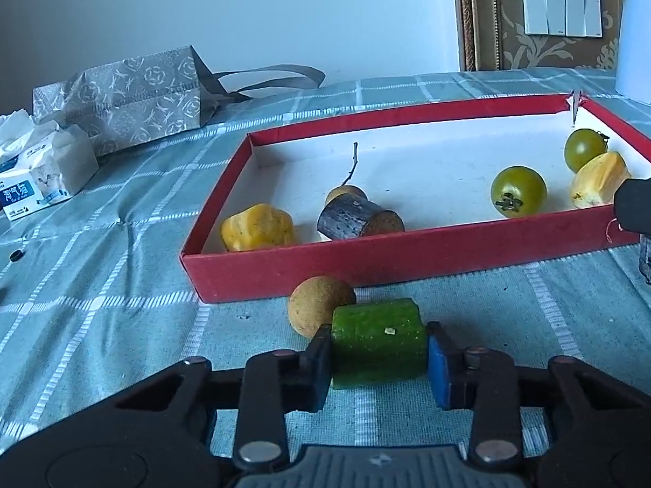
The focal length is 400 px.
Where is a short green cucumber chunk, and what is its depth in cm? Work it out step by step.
Pixel: (378, 338)
Edge pixels: (371, 302), (382, 384)
Size in the image = √((382 - 371)² + (384 - 302)²) = 83 px
Real size ≈ 2.9 cm
Distance = focal length × real size / size in the image = 400 × 2.9 / 83 = 14.0 cm
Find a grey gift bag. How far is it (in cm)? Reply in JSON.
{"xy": [131, 93], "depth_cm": 45.9}
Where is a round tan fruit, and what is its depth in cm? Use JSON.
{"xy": [321, 305], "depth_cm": 17.0}
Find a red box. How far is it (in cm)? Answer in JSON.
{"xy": [384, 257], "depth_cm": 19.6}
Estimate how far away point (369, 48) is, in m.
0.716
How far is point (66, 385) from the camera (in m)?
0.161
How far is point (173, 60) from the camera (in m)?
0.446
